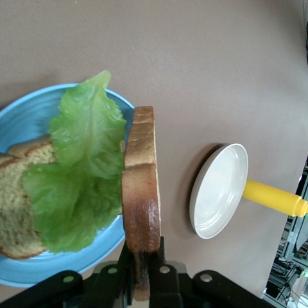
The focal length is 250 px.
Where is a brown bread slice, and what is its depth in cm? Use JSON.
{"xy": [8, 205], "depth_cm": 20.4}
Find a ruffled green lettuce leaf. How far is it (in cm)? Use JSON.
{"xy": [81, 174], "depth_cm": 23.1}
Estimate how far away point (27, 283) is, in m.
0.236
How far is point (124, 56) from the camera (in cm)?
26.9
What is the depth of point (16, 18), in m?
0.188
